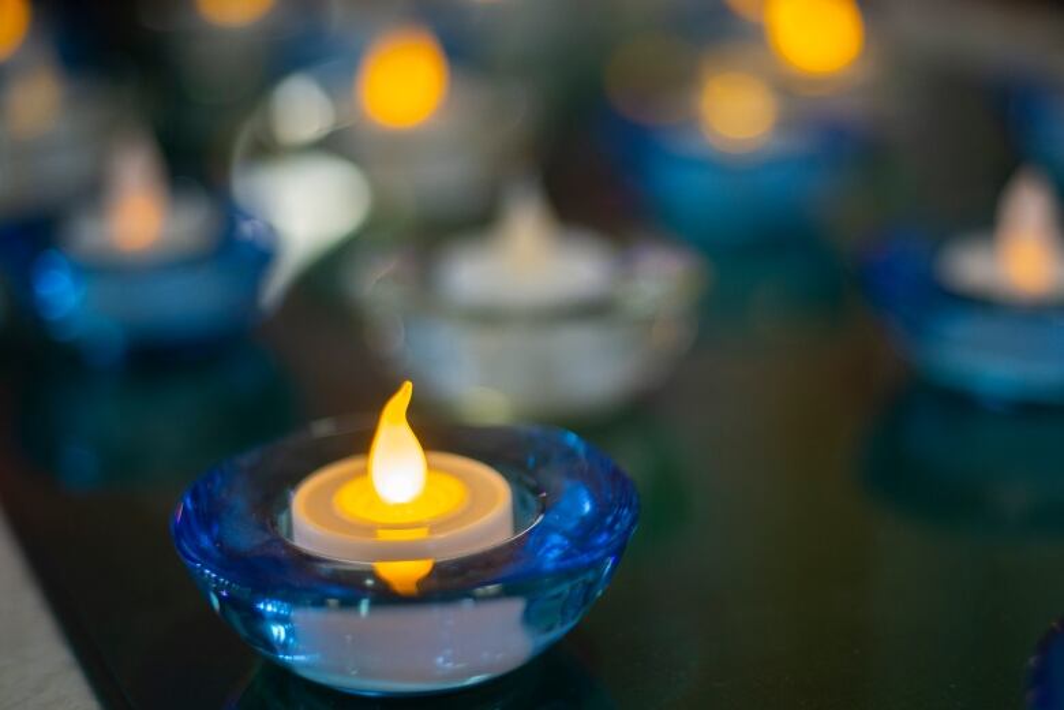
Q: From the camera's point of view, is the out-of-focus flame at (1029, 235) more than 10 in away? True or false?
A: True.
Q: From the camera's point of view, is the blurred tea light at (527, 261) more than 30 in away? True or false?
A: False.
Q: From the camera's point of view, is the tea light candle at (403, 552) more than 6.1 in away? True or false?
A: True.
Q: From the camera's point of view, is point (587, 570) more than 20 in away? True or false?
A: False.
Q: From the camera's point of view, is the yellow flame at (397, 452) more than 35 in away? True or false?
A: False.
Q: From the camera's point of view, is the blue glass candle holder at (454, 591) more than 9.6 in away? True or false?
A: True.
